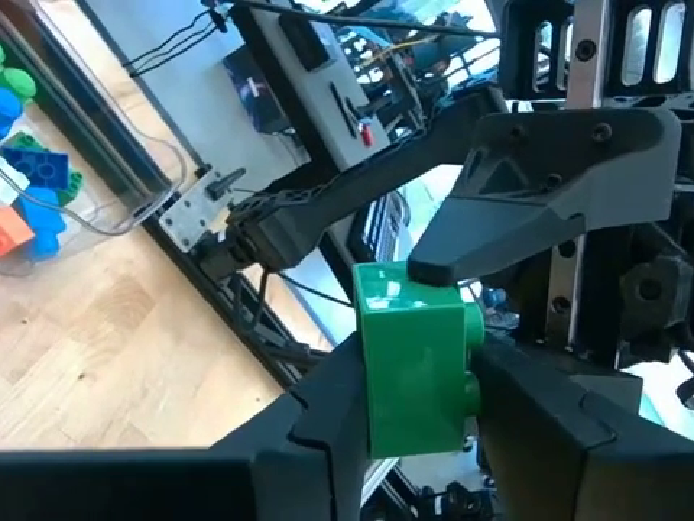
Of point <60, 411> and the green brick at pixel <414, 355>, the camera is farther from point <60, 411>.
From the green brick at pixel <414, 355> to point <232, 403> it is 51 cm.
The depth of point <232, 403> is 55 cm.
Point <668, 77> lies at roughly 14 cm from the camera.
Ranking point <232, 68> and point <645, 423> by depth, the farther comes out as point <232, 68>.
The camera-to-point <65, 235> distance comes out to 45 cm.
